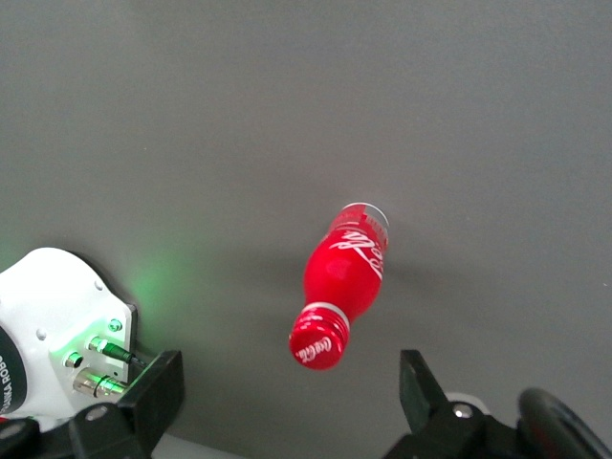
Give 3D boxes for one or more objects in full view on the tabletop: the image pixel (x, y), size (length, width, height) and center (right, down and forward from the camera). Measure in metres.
- red coca-cola bottle: [343, 274], [0.042, 0.040, 0.184], [0.030, 0.018, 0.252] m

